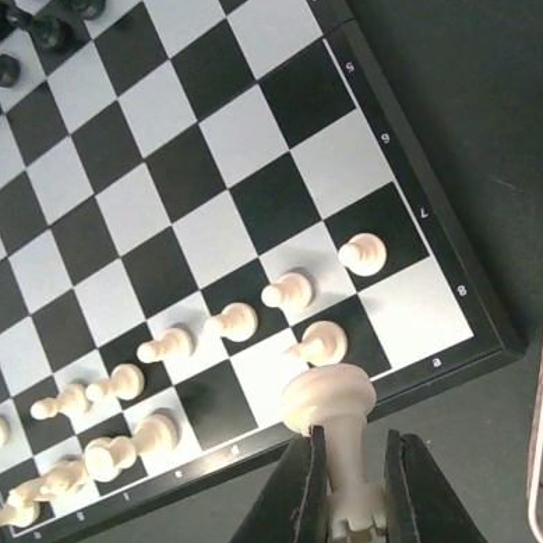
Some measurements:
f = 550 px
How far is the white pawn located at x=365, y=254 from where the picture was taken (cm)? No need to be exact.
20 centimetres
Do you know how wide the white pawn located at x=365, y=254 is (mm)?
16 millimetres
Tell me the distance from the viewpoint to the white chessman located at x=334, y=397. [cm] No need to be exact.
9 centimetres
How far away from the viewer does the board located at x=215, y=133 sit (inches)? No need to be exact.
9 inches
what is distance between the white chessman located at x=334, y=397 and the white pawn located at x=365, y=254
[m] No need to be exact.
0.11 metres
